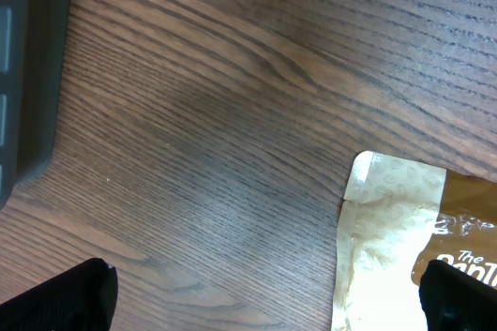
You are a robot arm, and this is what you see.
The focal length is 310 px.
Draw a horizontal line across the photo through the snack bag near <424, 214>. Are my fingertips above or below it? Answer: Below
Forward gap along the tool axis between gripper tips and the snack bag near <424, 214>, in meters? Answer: 0.060 meters
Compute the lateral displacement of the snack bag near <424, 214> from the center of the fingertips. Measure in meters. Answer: Right by 0.086 meters
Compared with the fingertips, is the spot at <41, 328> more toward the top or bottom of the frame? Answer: Bottom
